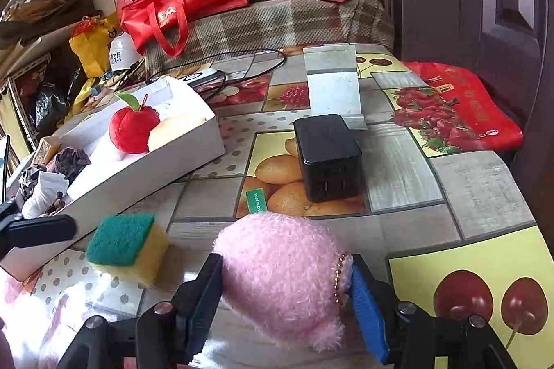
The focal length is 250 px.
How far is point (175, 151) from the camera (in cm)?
20.6
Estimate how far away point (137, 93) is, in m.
0.35
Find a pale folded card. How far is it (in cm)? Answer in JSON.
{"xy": [335, 84], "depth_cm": 25.0}
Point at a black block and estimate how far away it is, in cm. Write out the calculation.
Position in the image: (327, 158)
Edge pixels: (299, 164), (361, 150)
Size in pixels = √((361 - 299)² + (164 - 150)²) = 64 px
Physical size ≈ 4.3 cm
Depth = focal length · physical size / size in pixels = 250 · 4.3 / 64 = 16.8 cm
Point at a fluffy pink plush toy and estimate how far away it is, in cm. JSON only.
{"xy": [284, 277], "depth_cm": 10.2}
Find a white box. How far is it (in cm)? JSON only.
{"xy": [189, 146], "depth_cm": 21.3}
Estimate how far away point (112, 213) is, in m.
0.20
